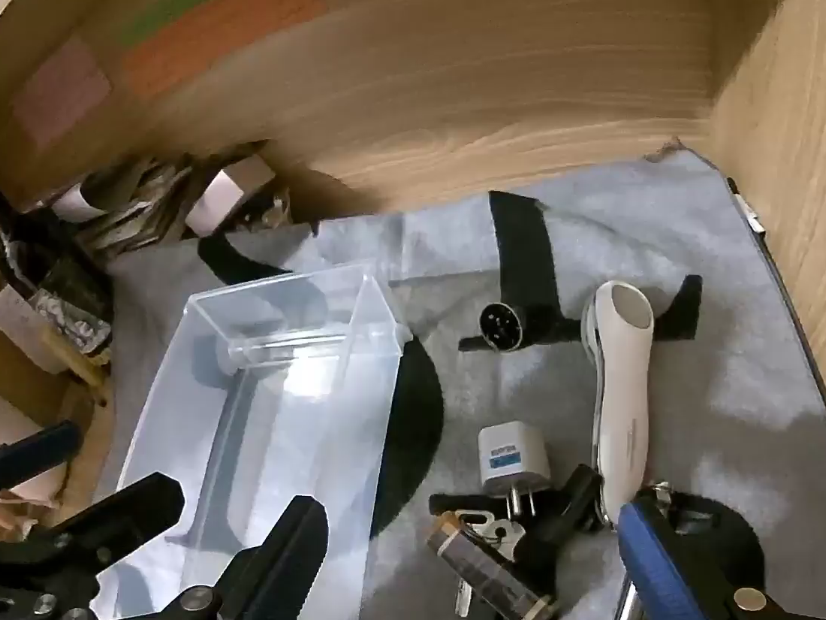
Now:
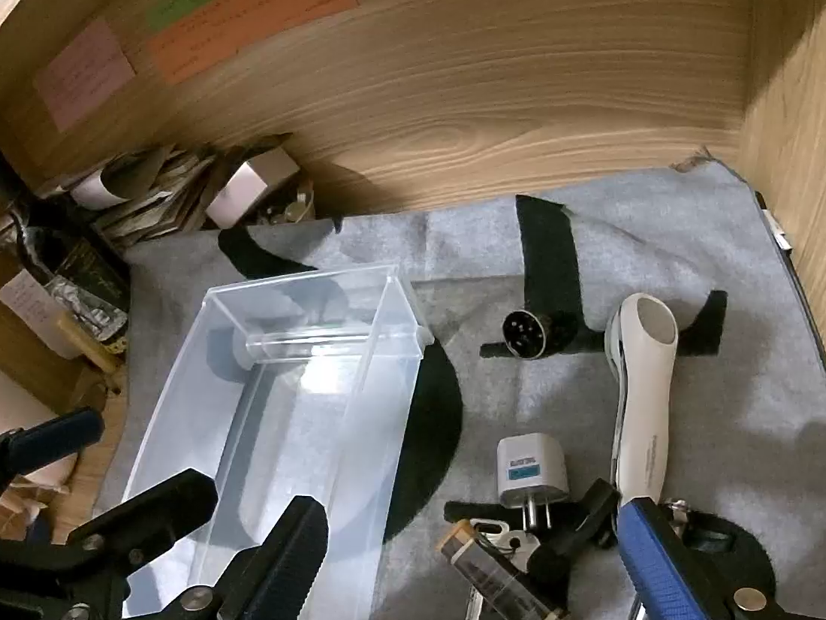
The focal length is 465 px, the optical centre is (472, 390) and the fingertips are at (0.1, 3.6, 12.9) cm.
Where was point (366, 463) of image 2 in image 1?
[349, 461]
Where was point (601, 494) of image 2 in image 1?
[583, 478]
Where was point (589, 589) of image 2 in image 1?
[577, 574]
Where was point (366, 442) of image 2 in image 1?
[349, 441]
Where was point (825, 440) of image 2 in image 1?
[806, 417]
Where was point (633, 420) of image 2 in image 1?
[612, 405]
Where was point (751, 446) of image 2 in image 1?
[731, 426]
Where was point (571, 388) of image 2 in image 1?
[550, 378]
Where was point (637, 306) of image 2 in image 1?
[612, 294]
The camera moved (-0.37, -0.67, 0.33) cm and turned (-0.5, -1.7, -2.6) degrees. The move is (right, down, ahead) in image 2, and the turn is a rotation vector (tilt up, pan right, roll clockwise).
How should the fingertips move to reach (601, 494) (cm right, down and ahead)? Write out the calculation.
Match in image 1: (583, 478)
Lens distortion: too large to triangulate
Estimated depth ≈ 21.9 cm
Right of the camera ≈ 6.4 cm
Down from the camera ≈ 5.1 cm
From the fingertips = (right, down, depth) − fingertips = (6.4, 5.1, 21.9) − (0.1, 3.6, 12.9) = (6.3, 1.5, 9.0) cm
Between the fingers? no
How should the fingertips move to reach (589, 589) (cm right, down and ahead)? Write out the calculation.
Match in image 1: (577, 574)
Lens distortion: too large to triangulate
Estimated depth ≈ 21.8 cm
Right of the camera ≈ 6.1 cm
Down from the camera ≈ 10.2 cm
From the fingertips = (right, down, depth) − fingertips = (6.1, 10.2, 21.8) − (0.1, 3.6, 12.9) = (6.0, 6.6, 8.9) cm
Between the fingers? no
